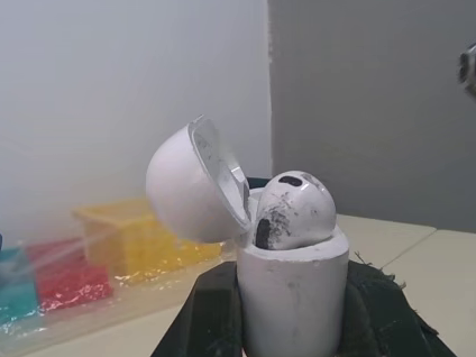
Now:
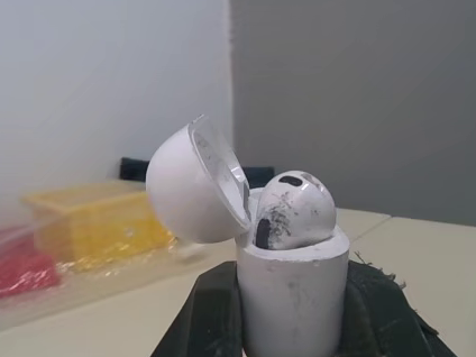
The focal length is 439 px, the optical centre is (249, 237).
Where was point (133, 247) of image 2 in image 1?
[183, 260]
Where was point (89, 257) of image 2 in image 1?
[143, 271]
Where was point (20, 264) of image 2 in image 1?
[79, 277]
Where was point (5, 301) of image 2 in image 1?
[66, 313]
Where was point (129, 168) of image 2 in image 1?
hidden
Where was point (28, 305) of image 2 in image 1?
[87, 318]
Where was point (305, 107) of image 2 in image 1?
[347, 119]
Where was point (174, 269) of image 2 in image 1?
hidden
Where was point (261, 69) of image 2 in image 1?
[301, 82]
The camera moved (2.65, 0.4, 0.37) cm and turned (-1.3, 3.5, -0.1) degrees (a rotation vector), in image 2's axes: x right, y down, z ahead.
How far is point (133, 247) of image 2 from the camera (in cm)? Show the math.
Match in image 1: (183, 260)
Lens distortion: small
Corrected for the turn = (183, 260) rotated by (1.3, -3.5, 0.1) degrees = (155, 250)
Disparity in x = 155 - 133 = 22 px
Pixels from centre = 155 - 249 = -94 px
Depth = (focal length * move right - pixels from centre * move ahead) / disparity = (439 * 2.65 - (-94) * 0.37) / 22 = (1163.35 - (-34.78)) / 22 = 1198.13 / 22 = 54.5 cm
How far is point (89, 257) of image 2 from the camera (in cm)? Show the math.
Match in image 1: (143, 271)
Lens distortion: small
Corrected for the turn = (143, 271) rotated by (1.3, -3.5, 0.1) degrees = (114, 261)
Disparity in x = 114 - 89 = 25 px
Pixels from centre = 114 - 249 = -135 px
Depth = (focal length * move right - pixels from centre * move ahead) / disparity = (439 * 2.65 - (-135) * 0.37) / 25 = (1163.35 - (-49.95)) / 25 = 1213.3 / 25 = 48.5 cm
